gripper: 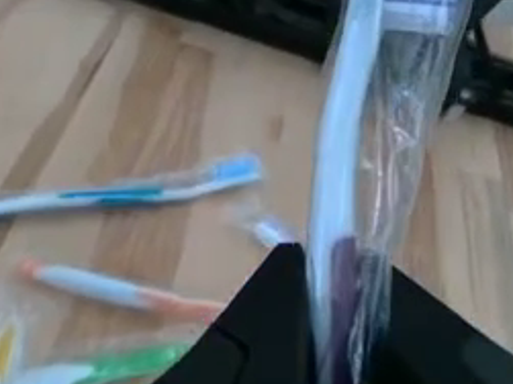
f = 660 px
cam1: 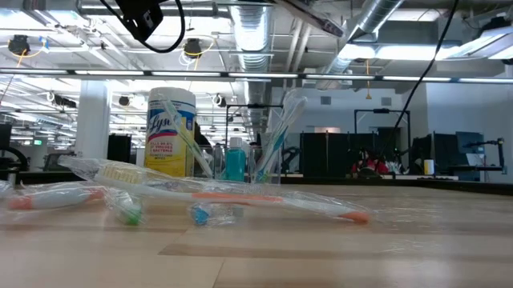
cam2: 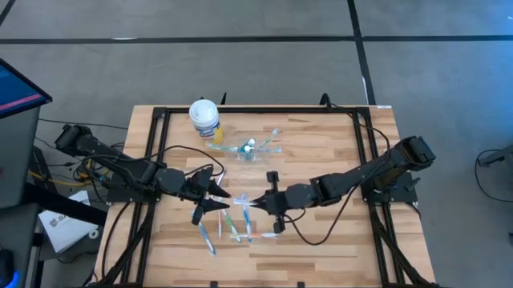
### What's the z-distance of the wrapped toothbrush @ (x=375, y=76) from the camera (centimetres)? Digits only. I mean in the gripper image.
9.0

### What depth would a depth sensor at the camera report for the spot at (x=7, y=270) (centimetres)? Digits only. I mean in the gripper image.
33.3

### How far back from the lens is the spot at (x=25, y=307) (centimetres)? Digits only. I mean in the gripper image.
32.3

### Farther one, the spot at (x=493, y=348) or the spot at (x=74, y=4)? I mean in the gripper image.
spot at (x=74, y=4)

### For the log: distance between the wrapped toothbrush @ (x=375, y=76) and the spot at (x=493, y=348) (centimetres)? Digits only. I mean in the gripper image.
3.9

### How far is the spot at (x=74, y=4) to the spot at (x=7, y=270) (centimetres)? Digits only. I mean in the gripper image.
24.0

